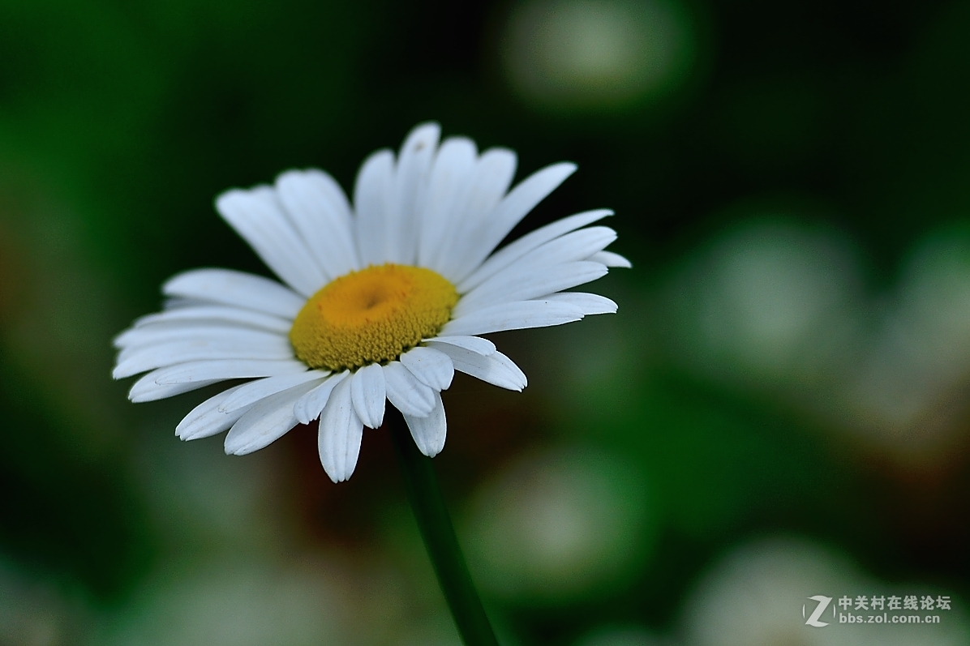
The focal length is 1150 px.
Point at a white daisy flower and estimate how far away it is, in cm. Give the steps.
Pixel: (369, 297)
Endpoints: (128, 395), (609, 212)
Span in the image = sqrt((609 - 128)^2 + (395 - 212)^2) = 515 px
Real span ≈ 5.9 cm
Depth = focal length * real span / span in the image = 1150 * 5.9 / 515 = 13.2 cm
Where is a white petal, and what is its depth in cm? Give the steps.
Pixel: (193, 353)
Endpoints: (119, 361), (288, 348)
Span in the image = sqrt((288 - 119)^2 + (361 - 348)^2) = 169 px
Real span ≈ 1.9 cm
Depth = focal length * real span / span in the image = 1150 * 1.9 / 169 = 12.9 cm
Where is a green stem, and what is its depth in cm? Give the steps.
Pixel: (439, 536)
Endpoints: (389, 405), (480, 644)
Span in the image = sqrt((480 - 389)^2 + (644 - 405)^2) = 256 px
Real span ≈ 2.5 cm
Depth = focal length * real span / span in the image = 1150 * 2.5 / 256 = 11.2 cm
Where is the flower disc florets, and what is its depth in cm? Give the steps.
Pixel: (371, 315)
Endpoints: (292, 343), (453, 286)
Span in the image = sqrt((453 - 292)^2 + (343 - 286)^2) = 171 px
Real span ≈ 1.9 cm
Depth = focal length * real span / span in the image = 1150 * 1.9 / 171 = 12.8 cm
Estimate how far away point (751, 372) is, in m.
0.192
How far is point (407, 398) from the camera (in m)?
0.111
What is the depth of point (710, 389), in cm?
19.3
